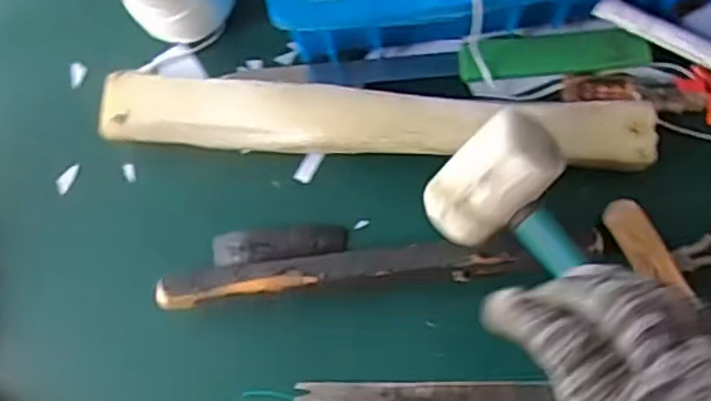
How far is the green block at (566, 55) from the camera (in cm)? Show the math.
Edges: (457, 62), (649, 45)
Real span ≈ 12.2 cm
Span in the image = √((649 - 457)² + (62 - 45)²) = 193 px
Focal length ≈ 730 px
Distance from the camera = focal length × real span / span in the image = 730 × 12.2 / 193 = 46.1 cm
